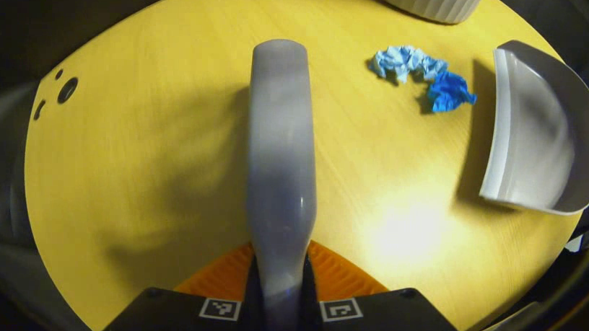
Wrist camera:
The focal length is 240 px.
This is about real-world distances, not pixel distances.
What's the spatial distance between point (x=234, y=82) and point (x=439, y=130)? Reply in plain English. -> The direct distance between point (x=234, y=82) and point (x=439, y=130) works out to 19.5 cm.
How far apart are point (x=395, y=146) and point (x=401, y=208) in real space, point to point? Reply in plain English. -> From point (x=395, y=146) to point (x=401, y=208) it is 5.6 cm.
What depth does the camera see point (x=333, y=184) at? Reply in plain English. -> The camera sees point (x=333, y=184) at a depth of 16.7 cm.
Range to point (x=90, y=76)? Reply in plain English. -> The scene depth at point (x=90, y=76) is 20.5 cm.
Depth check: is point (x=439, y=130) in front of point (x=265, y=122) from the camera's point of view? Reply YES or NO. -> NO
